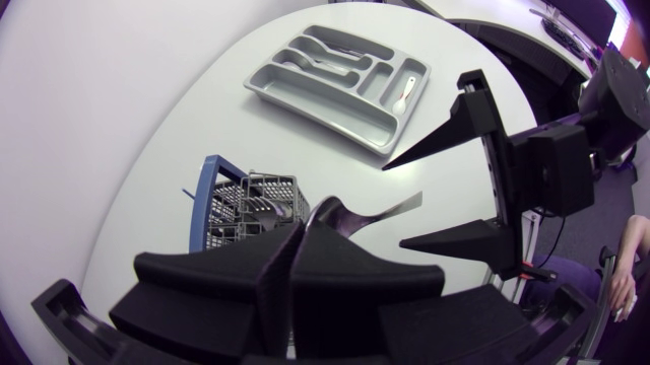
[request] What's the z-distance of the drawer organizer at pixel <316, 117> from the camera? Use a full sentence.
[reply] The distance from the camera to the drawer organizer at pixel <316, 117> is 42.7 centimetres.
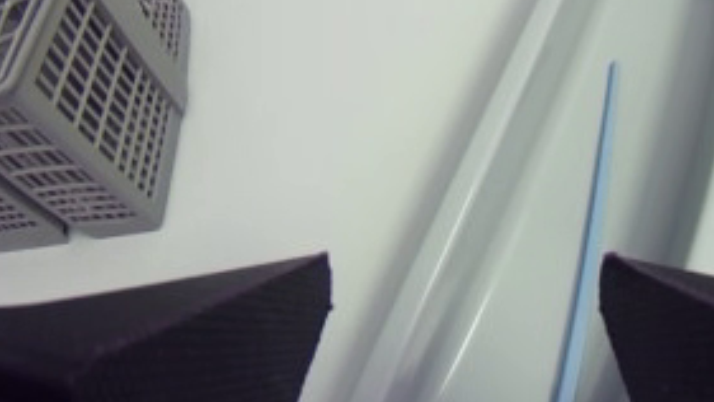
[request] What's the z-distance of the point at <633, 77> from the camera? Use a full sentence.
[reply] The distance from the camera to the point at <633, 77> is 24.2 centimetres.
